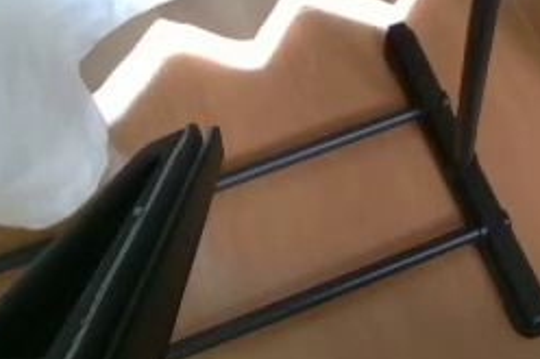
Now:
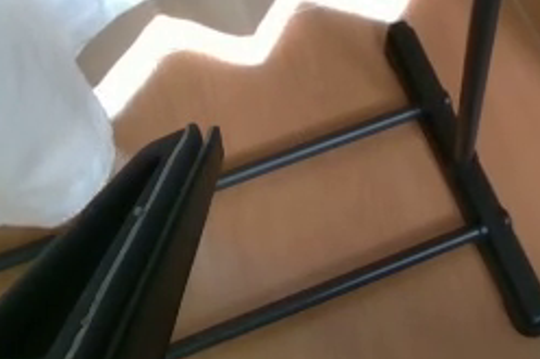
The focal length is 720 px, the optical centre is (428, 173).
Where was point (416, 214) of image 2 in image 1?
[416, 215]
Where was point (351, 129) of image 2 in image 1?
[351, 131]
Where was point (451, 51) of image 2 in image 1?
[451, 54]
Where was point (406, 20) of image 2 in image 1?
[406, 24]
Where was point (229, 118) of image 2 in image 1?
[228, 120]
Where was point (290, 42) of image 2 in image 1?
[291, 45]
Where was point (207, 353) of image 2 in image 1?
[208, 355]
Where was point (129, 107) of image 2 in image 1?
[128, 110]
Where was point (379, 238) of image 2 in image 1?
[379, 239]
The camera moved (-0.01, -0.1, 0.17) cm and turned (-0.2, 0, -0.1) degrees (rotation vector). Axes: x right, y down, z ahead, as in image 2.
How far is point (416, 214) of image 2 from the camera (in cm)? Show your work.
Match in image 1: (416, 215)
Lens distortion: small
With the camera's turn undone = (416, 215) rotated by (0.2, 0, 0.1) degrees = (416, 212)
Disparity in y = 212 - 214 = -2 px, too small to triangulate
Depth ≈ 81.2 cm
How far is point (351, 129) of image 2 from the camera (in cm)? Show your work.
Match in image 1: (351, 131)
Lens distortion: small
With the camera's turn undone = (351, 131) rotated by (0.2, 0, 0.1) degrees = (351, 128)
Disparity in y = 128 - 129 = -1 px, too small to triangulate
Depth ≈ 84.0 cm
